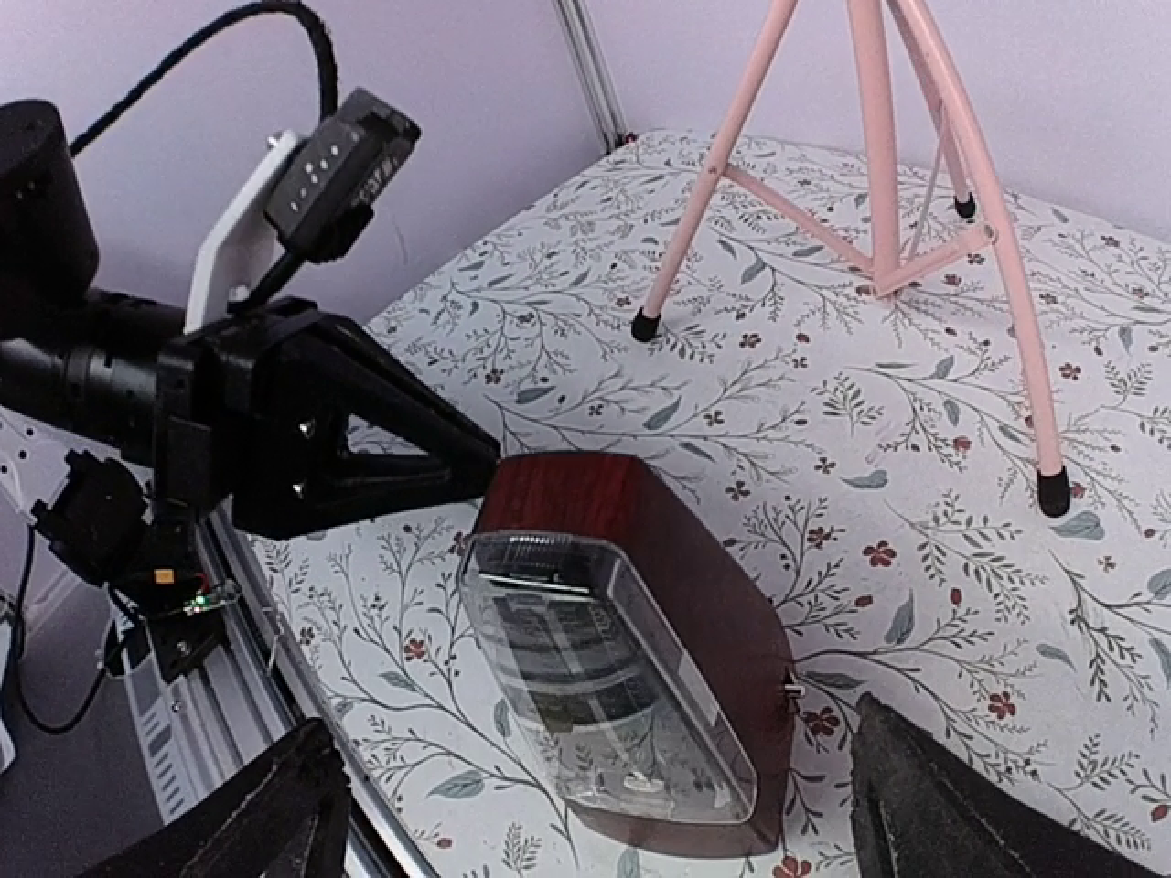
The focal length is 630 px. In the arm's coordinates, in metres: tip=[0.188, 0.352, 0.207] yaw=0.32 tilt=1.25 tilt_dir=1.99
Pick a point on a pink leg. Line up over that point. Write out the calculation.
Pink leg: at (745, 92)
Spot straight below the gripper: (724, 851)
Error right in the picture ≈ 0.097 m
Error up in the picture ≈ 0.326 m
Picture right, in the arm's axes = (cos(yaw), sin(yaw)) = (cos(0.32), sin(0.32)) = (0.949, 0.315)
Picture up, in the arm's axes = (-sin(yaw), cos(yaw)) = (-0.315, 0.949)
Move = error right × picture right + error up × picture up = 0.097 × (0.949, 0.315) + 0.326 × (-0.315, 0.949) = (-0.011, 0.340) m
New position = tip + move = (0.188, 0.352) + (-0.011, 0.340) = (0.177, 0.692) m
Length of the move = √((-0.011)² + 0.340²) = 0.340 m
Lined up before moving (within 0.02 m)? 0.340 ≥ 0.02, so no
